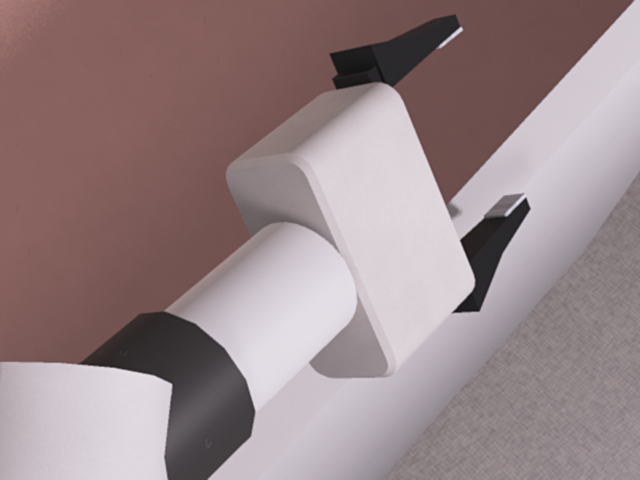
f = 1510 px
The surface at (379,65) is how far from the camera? The surface at (379,65) has a depth from the camera of 57.4 cm.
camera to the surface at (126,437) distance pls Seen from the camera, the surface at (126,437) lies at a depth of 43.8 cm.
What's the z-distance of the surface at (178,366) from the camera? The range from the camera to the surface at (178,366) is 47.2 cm.
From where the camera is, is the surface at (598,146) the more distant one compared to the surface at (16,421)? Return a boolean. true
